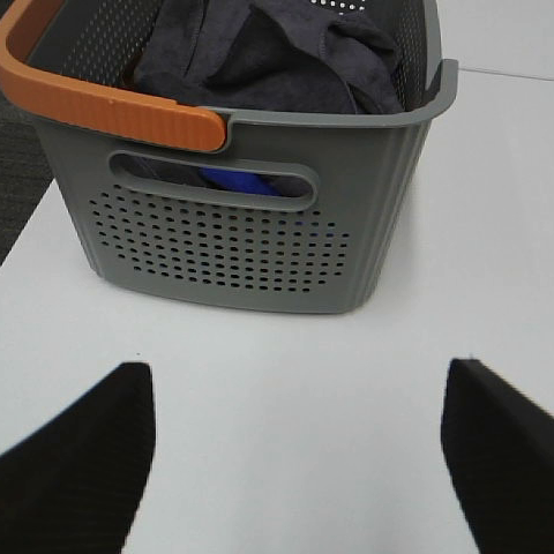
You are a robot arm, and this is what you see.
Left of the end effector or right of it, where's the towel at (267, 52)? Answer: left
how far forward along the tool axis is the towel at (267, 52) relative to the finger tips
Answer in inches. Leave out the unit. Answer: 15.8
